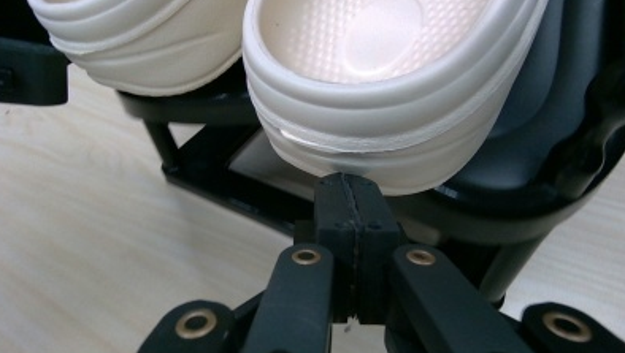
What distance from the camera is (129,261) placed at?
0.801 feet

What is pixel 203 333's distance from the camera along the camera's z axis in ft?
0.18

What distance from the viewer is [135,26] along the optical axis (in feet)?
0.45

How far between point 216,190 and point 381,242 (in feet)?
0.71

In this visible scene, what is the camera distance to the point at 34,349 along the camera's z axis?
0.676 ft

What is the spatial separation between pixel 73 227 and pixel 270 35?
0.797 feet

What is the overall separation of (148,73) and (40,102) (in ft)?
0.15

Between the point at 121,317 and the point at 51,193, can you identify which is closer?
the point at 121,317

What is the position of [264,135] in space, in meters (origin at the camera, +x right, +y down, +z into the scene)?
(-0.046, -0.040, 0.332)

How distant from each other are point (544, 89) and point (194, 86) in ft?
0.53

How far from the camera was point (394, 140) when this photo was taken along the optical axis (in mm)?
94

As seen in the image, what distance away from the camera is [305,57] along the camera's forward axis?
0.427 feet

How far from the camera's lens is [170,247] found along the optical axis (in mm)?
250

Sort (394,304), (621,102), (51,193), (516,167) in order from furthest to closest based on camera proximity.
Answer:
1. (51,193)
2. (516,167)
3. (621,102)
4. (394,304)

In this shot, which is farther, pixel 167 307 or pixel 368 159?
pixel 167 307

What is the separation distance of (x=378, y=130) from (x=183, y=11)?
4.03 inches

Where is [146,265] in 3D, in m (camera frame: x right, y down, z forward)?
(-0.117, 0.063, 0.241)

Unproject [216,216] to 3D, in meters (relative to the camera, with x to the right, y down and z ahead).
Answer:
(-0.075, 0.031, 0.269)

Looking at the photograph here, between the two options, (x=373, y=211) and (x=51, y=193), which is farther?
(x=51, y=193)

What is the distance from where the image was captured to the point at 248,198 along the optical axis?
0.26m

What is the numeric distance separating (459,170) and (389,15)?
64mm

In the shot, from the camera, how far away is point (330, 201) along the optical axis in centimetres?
8.9

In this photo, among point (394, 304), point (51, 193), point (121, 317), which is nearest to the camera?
point (394, 304)
